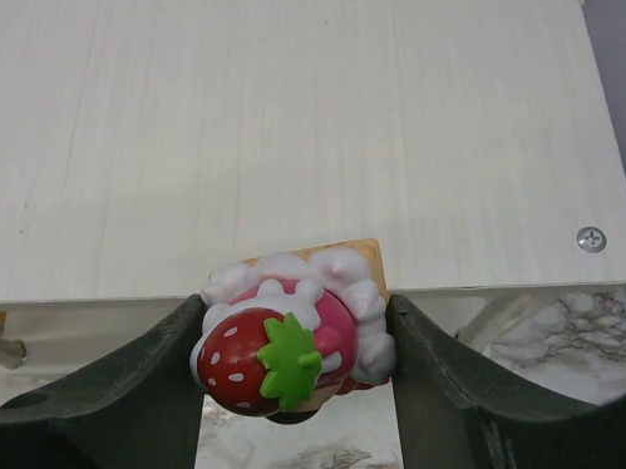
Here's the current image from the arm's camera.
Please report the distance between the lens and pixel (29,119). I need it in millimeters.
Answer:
262 millimeters
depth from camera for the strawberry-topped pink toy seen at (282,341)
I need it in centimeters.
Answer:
10.5 centimeters
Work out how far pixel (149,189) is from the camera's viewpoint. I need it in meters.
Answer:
0.238 meters
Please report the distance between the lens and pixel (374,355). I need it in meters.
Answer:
0.127 meters
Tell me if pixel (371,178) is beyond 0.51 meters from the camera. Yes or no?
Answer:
no
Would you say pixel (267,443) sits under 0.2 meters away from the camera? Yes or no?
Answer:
no
